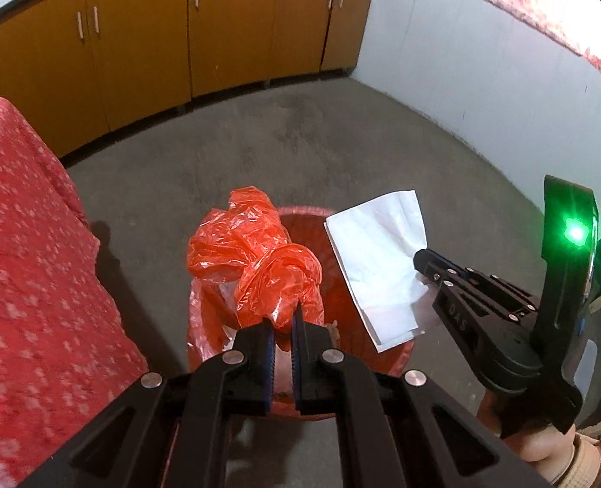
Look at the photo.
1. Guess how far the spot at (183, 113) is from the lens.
Looks like 100.1 cm.
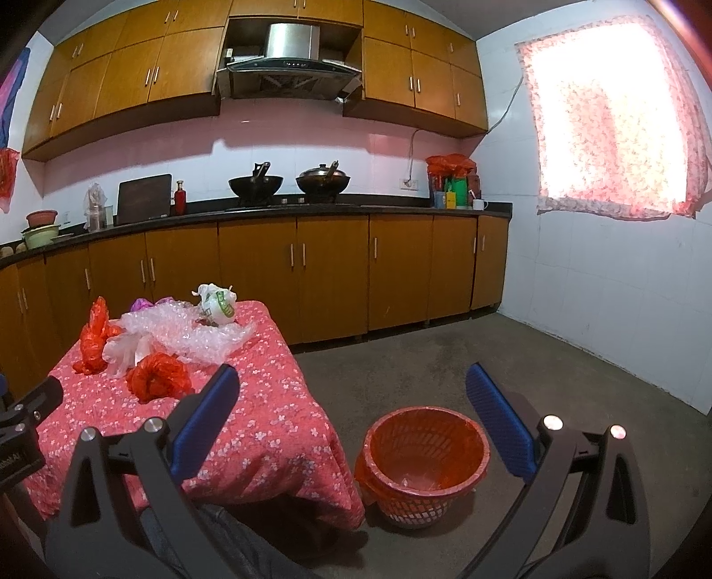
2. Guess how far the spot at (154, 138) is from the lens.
Looks like 127.4 cm.
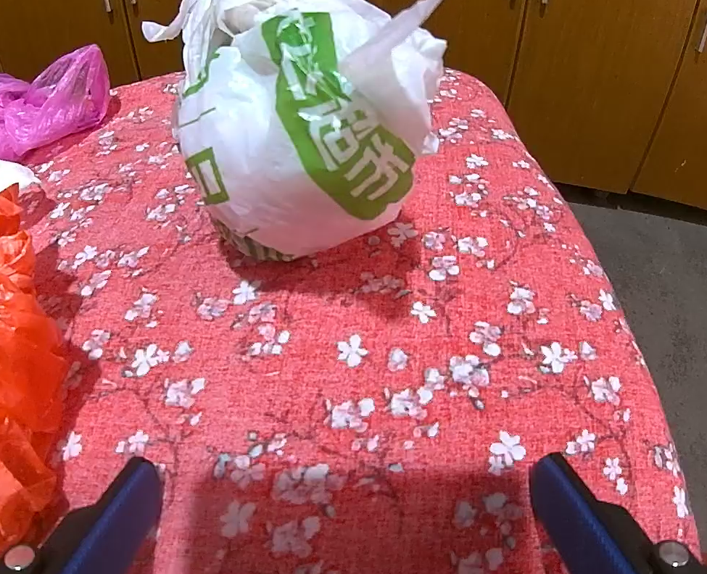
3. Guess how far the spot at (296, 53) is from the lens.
Looks like 9.6 cm.
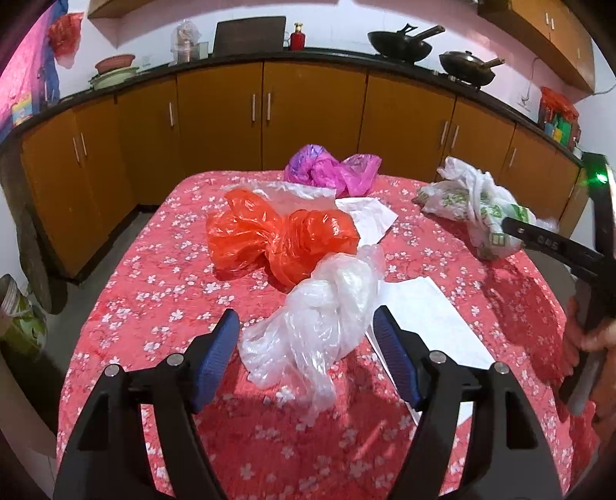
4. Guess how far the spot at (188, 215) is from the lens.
Looks like 26.5 cm.
